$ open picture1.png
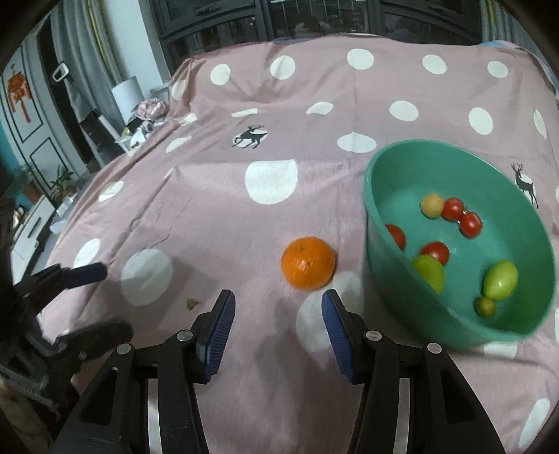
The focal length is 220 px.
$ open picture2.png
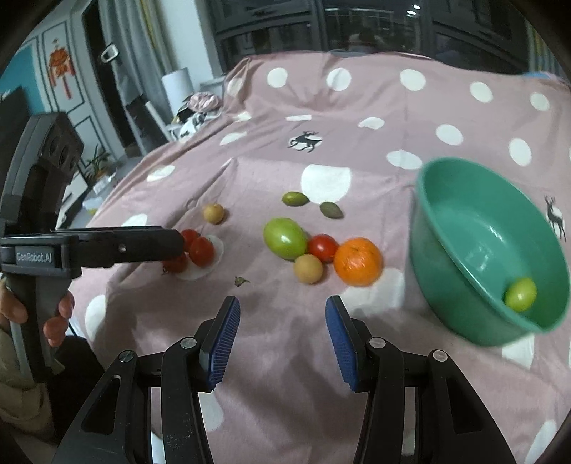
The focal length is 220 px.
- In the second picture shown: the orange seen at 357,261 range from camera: 17.7 centimetres.
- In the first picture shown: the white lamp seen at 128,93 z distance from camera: 73.5 centimetres.
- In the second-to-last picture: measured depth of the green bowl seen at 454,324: 7.7 centimetres.
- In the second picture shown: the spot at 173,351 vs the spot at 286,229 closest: The spot at 173,351.
